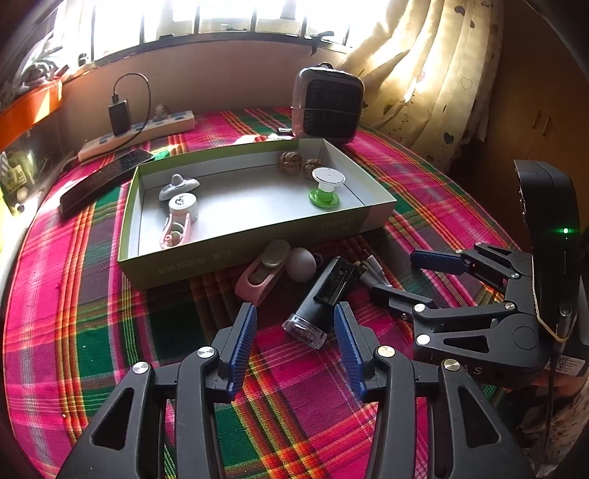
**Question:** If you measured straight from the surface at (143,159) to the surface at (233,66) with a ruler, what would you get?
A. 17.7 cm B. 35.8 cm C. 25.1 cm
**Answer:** B

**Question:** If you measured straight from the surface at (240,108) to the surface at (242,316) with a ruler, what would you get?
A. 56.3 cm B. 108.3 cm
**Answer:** A

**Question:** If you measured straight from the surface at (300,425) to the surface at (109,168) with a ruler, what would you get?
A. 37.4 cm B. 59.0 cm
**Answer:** A

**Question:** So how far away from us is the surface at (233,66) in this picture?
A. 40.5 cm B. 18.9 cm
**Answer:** A

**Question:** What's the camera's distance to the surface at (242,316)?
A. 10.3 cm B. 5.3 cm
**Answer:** A

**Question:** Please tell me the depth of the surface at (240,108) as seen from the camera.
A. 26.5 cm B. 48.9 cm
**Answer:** B

